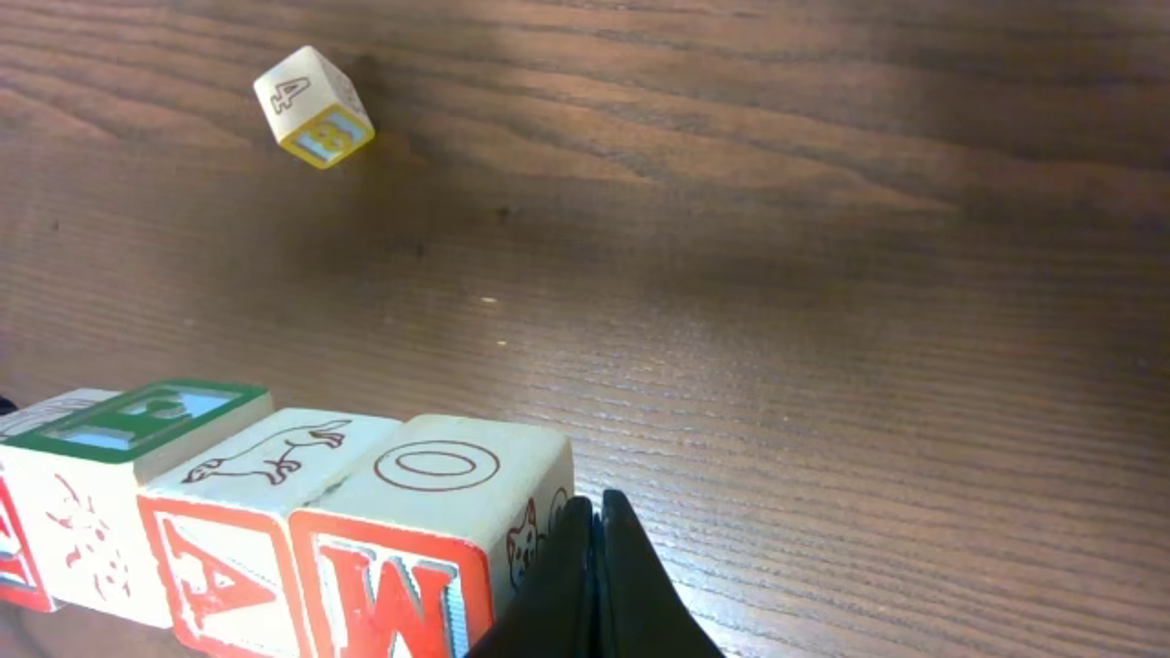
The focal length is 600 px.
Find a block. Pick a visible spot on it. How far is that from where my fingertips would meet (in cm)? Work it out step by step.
Where the fingertips would meet: pixel (578, 544), depth ≈ 9.5 cm
Block: pixel (315, 112), depth ≈ 22.4 cm
Forward = object depth - fingertip depth = 22.4 - 9.5 = 12.9 cm
Right of the fingertips ≈ -10.0 cm
Down from the fingertips ≈ -11.6 cm
Distance = sqrt(forward^2 + right^2 + down^2) = sqrt(12.9^2 + (-10.0)^2 + (-11.6)^2) = 20.0 cm
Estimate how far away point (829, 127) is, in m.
0.209
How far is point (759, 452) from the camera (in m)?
0.202
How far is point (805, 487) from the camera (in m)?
0.197
